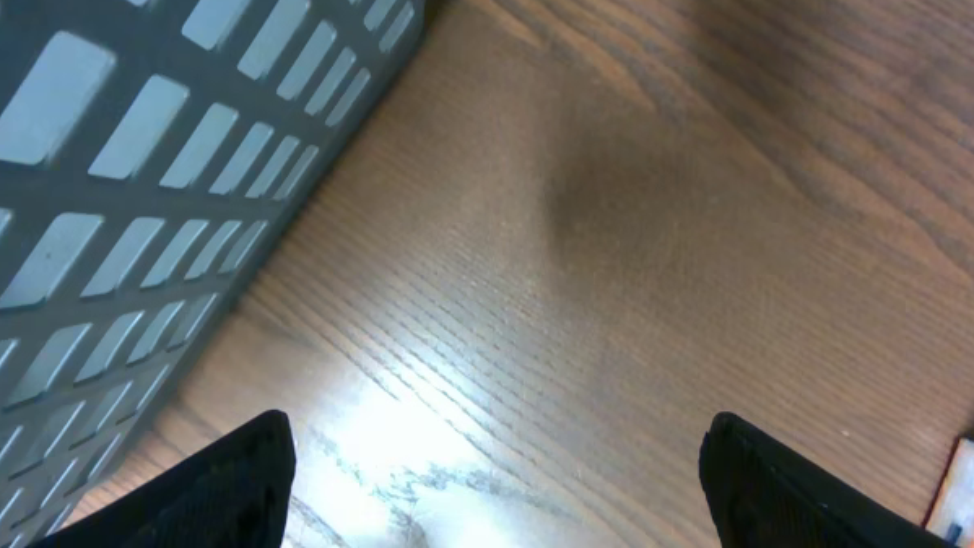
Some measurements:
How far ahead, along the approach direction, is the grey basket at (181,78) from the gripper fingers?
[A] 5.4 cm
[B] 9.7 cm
A
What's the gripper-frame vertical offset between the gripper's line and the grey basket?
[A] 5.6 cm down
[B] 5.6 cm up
B
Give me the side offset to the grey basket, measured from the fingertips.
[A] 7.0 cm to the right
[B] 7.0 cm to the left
B
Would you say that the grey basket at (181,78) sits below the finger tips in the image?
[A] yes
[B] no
B
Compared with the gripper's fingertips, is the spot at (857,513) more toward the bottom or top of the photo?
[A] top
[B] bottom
B
